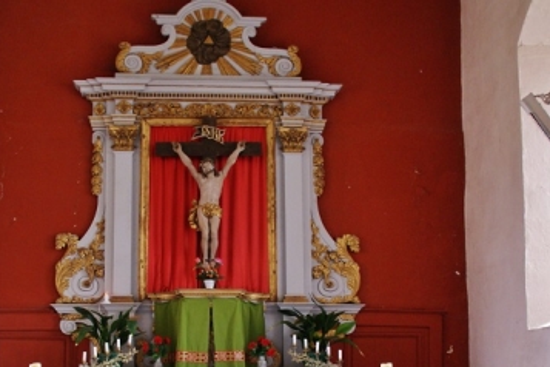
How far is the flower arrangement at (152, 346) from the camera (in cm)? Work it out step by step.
Edge pixels: (136, 347), (172, 347)
Real span ≈ 32.1 cm
Span in the image = 172 - 136 = 36 px
Focal length ≈ 920 px
Distance from the camera = focal length · real span / span in the image = 920 · 32.1 / 36 = 820.3 cm
